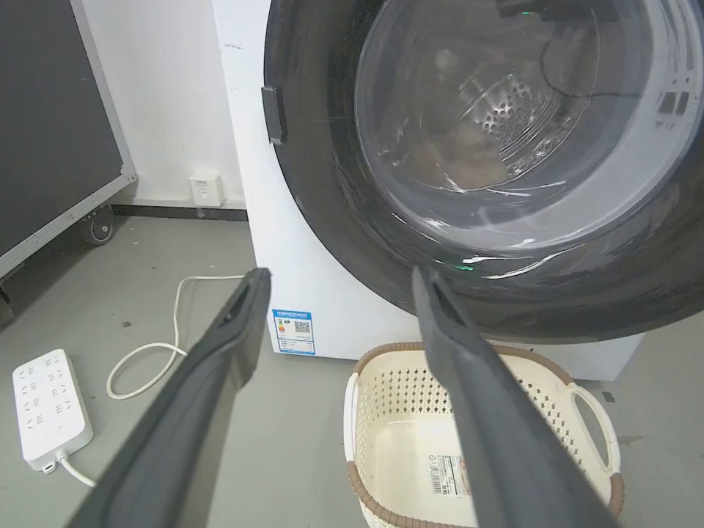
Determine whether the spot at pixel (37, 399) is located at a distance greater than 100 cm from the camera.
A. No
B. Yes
A
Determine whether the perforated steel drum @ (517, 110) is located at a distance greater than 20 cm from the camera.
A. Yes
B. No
A
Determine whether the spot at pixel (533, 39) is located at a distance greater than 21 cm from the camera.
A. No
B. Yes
B
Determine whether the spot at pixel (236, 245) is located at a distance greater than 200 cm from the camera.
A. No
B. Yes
A
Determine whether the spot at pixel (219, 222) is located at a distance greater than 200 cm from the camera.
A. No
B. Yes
A
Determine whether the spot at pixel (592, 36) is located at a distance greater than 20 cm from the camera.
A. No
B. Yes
B
